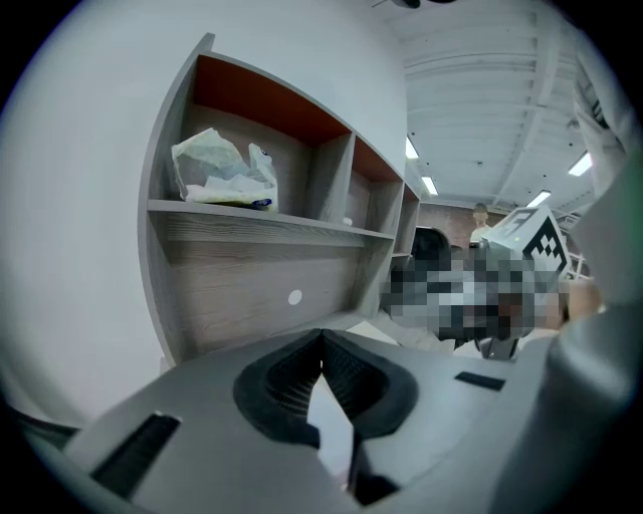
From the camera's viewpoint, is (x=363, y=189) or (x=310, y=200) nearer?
(x=310, y=200)

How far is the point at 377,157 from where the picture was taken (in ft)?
1.14

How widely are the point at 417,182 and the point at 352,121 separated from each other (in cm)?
421.8

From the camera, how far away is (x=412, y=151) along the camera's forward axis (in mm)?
1757

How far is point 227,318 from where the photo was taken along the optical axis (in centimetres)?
31.7

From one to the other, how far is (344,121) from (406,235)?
24.39 inches

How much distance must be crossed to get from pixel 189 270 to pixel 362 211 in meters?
0.56

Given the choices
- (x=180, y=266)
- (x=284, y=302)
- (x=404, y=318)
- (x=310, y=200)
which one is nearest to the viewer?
(x=404, y=318)

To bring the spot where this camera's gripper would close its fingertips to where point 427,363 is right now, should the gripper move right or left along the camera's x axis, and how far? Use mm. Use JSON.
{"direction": "right", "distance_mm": 38}

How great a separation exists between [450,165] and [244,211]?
12.727 feet

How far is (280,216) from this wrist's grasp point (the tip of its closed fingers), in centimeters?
16.9

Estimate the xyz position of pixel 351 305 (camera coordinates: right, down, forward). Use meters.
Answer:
(0.134, 0.218, 0.653)

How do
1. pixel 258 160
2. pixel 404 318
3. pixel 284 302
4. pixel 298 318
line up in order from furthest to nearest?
1. pixel 298 318
2. pixel 284 302
3. pixel 258 160
4. pixel 404 318

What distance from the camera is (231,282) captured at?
30.8 centimetres

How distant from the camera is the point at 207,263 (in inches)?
10.43

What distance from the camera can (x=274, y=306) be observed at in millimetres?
403

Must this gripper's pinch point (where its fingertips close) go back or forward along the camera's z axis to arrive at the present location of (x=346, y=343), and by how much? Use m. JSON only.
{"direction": "back", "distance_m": 0.026}

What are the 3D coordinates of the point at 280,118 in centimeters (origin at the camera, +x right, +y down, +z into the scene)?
(-8.0, -27.6, 23.5)

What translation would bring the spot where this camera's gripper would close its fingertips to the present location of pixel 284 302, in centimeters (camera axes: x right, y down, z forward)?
(-11.3, 7.9, 31.3)

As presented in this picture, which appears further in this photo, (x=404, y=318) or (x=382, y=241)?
(x=382, y=241)

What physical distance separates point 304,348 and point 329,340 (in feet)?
0.06

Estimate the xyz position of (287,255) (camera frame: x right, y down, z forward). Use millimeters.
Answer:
(-87, -4, 389)

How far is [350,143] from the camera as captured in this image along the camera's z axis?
0.28 meters

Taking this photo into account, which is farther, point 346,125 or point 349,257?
point 349,257

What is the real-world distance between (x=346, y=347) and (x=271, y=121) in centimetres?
38.8

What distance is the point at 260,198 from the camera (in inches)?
7.37

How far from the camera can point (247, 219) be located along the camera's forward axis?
11.22 inches
